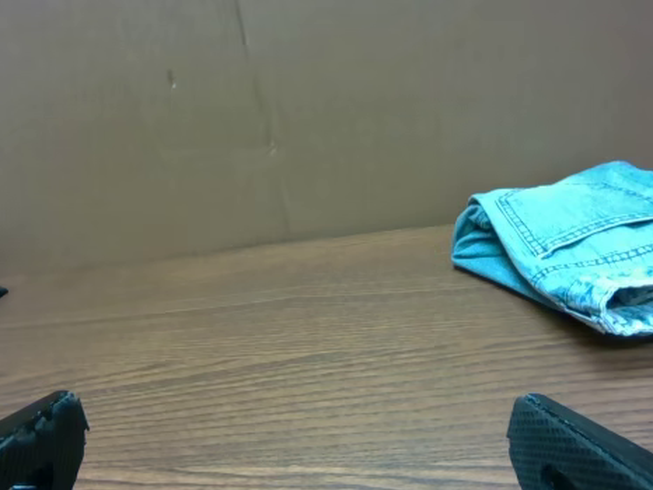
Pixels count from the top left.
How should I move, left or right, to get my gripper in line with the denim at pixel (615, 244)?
To reach the denim at pixel (615, 244), the hand has to go right.
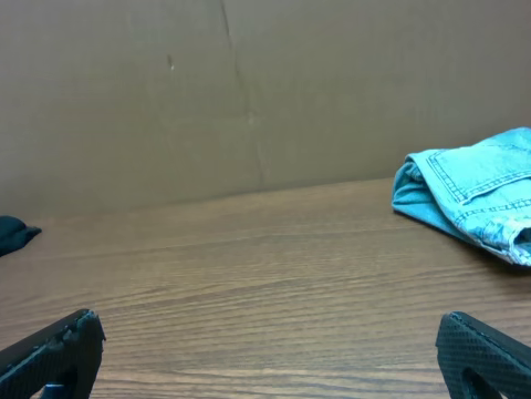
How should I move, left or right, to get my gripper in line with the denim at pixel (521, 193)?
To reach the denim at pixel (521, 193), the hand has to go right.
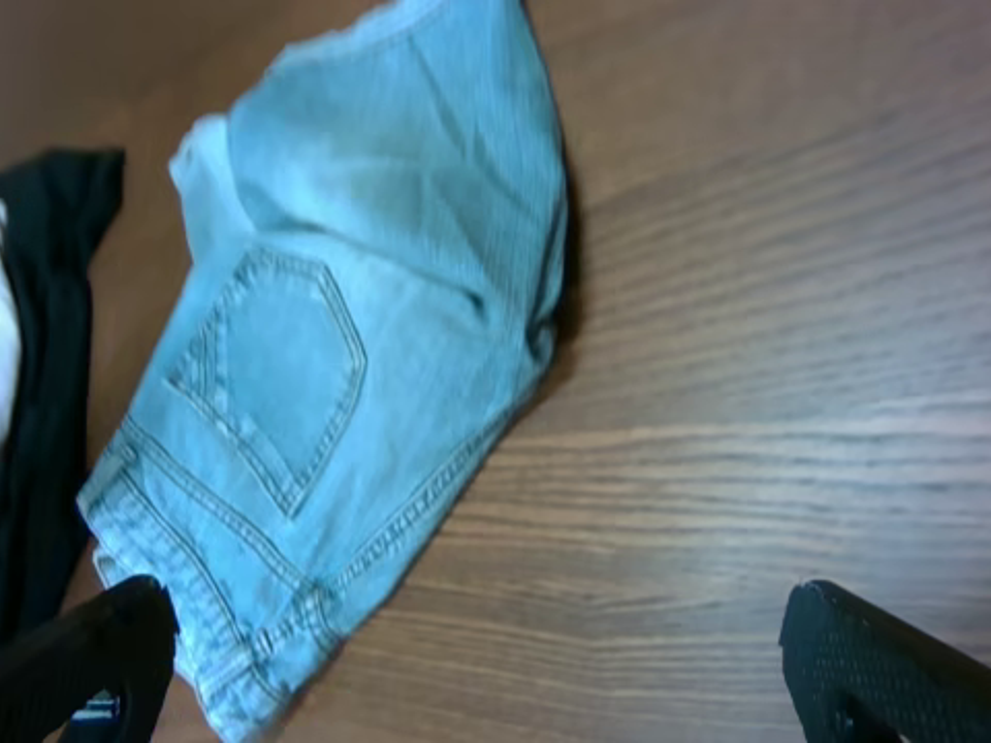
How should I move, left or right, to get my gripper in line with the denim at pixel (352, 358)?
To reach the denim at pixel (352, 358), the hand has to go left.
